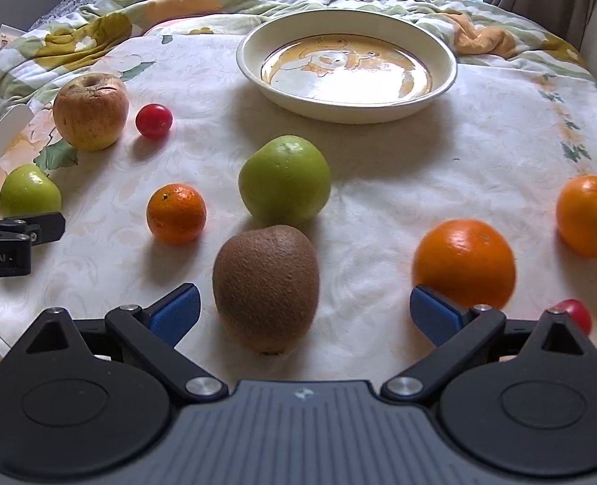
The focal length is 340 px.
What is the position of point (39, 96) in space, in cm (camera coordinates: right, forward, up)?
(-67.2, 62.9, 35.0)

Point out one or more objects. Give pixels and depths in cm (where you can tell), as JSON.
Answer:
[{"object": "kiwi", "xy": [266, 286], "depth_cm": 14.3}, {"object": "bowl", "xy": [346, 101]}]

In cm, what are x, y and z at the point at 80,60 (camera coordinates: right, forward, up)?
(-61.2, 70.2, 48.2)

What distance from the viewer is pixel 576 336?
0.064 meters

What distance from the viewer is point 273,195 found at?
175mm

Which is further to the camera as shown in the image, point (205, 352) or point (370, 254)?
point (370, 254)

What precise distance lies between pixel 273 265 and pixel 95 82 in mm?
221

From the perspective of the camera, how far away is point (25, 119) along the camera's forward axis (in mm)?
265

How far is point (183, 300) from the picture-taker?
0.383 ft

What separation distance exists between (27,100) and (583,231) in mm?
1075

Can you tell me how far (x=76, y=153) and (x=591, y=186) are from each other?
15.71 inches

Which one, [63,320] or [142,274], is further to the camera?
[142,274]

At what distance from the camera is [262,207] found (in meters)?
0.181

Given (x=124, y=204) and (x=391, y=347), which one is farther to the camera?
(x=124, y=204)

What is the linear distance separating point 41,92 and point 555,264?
1.027m

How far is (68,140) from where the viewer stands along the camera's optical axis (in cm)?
22.1

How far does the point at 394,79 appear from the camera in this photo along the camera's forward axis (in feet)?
0.888

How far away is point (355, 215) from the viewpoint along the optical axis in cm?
20.3
